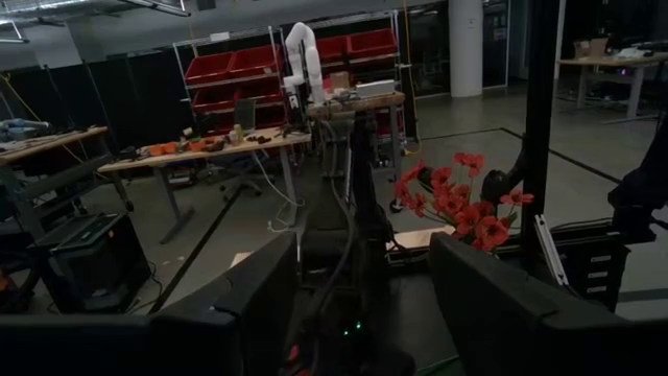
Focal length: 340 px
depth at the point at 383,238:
0.78 m
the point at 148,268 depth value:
2.66 m
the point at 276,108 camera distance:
4.42 m
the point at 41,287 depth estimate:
2.59 m
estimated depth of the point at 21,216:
2.78 m
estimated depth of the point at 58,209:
3.38 m
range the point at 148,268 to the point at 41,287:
0.81 m
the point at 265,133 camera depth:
3.35 m
